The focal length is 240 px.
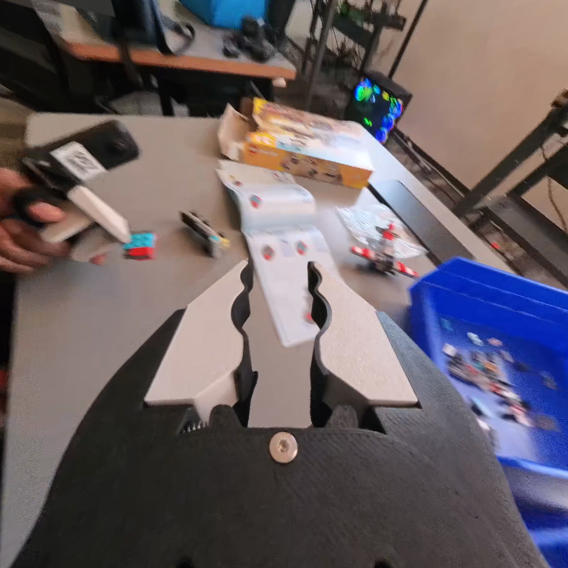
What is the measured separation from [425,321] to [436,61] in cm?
310.7

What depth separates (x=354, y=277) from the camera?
14.85 inches

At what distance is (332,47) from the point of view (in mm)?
2614

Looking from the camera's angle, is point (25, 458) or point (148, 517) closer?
point (148, 517)

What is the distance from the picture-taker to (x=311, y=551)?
0.04 meters

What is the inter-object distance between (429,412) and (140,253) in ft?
0.77

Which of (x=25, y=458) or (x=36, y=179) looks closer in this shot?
(x=25, y=458)

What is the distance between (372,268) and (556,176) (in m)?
1.99

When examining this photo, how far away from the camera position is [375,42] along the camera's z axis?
7.359 feet

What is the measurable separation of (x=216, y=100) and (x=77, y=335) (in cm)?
110.2

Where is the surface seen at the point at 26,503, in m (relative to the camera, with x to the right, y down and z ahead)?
(-0.195, 0.167, 0.181)

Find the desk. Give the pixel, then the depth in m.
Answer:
[92, 322], 0.259 m

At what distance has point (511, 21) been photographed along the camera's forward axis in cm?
175.8

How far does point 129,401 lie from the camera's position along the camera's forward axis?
0.06 metres

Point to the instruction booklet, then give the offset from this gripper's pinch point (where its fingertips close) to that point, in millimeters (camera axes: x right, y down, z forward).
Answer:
[276,215], offset (-10, -95, 227)

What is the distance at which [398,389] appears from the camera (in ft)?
0.22

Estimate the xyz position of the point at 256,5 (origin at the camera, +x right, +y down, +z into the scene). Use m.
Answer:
(-0.120, -1.198, 1.025)

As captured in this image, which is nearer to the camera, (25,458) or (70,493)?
(70,493)

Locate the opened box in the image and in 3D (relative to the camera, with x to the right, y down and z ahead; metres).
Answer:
[307,147], at (0.047, -0.270, 0.473)

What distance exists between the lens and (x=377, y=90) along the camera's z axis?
2.10 meters
